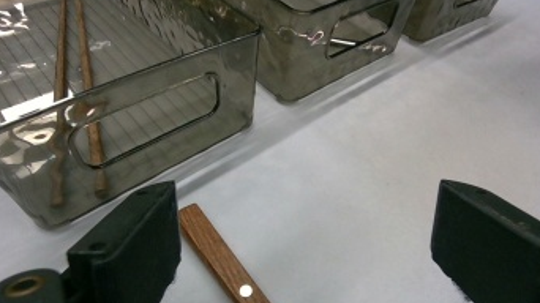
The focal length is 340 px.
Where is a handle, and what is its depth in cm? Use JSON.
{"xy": [213, 250], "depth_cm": 18.3}
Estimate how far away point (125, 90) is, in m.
0.162
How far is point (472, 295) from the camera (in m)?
0.083
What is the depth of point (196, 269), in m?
0.184
